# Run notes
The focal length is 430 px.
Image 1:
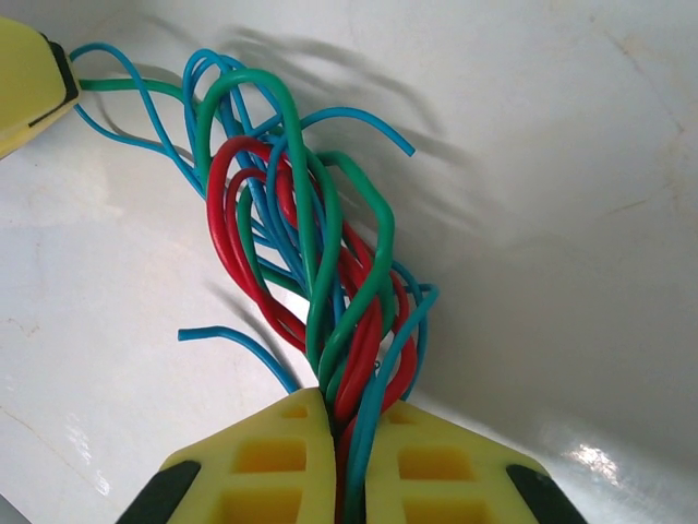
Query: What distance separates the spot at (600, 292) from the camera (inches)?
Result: 3.4 inches
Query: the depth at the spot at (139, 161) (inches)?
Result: 5.2 inches
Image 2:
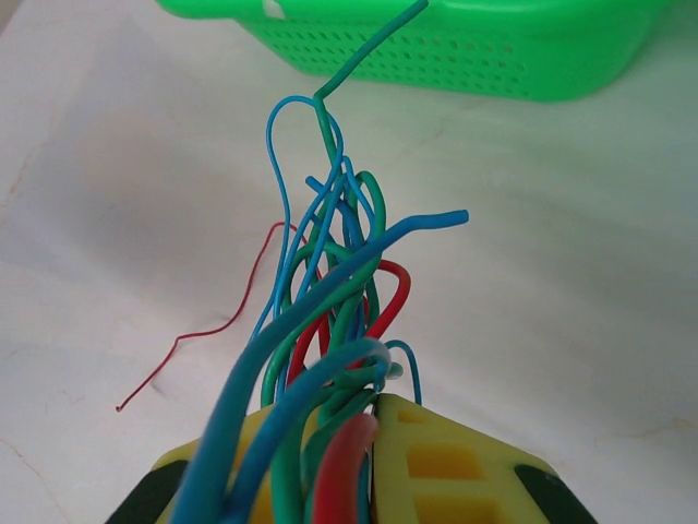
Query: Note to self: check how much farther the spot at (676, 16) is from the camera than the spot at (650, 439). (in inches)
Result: 1.5 inches
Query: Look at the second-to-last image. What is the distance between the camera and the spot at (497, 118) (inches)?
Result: 3.4 inches
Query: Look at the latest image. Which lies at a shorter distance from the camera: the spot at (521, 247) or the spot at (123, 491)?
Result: the spot at (521, 247)
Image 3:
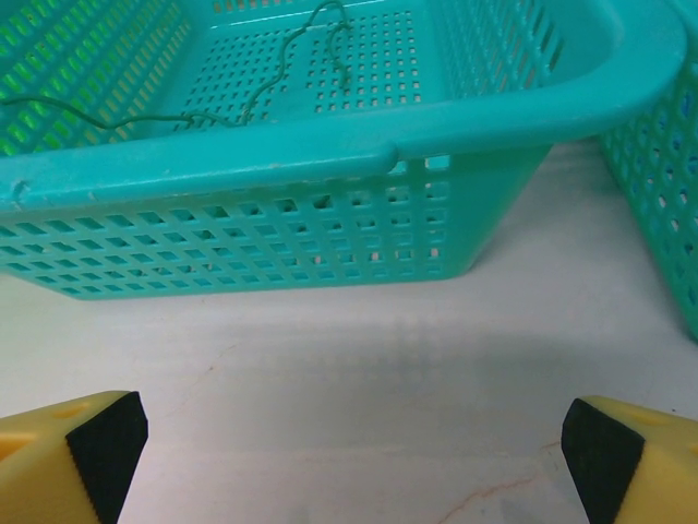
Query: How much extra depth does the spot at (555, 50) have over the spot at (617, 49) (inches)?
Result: 1.3 inches
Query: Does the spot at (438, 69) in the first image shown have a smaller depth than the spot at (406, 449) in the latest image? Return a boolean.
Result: true
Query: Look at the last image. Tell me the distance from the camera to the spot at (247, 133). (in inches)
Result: 3.5 inches
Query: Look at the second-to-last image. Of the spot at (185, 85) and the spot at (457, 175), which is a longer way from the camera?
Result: the spot at (185, 85)
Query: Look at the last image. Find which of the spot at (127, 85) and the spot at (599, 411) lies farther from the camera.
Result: the spot at (127, 85)
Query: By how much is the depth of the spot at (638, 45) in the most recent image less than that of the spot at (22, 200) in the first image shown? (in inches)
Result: 3.0 inches
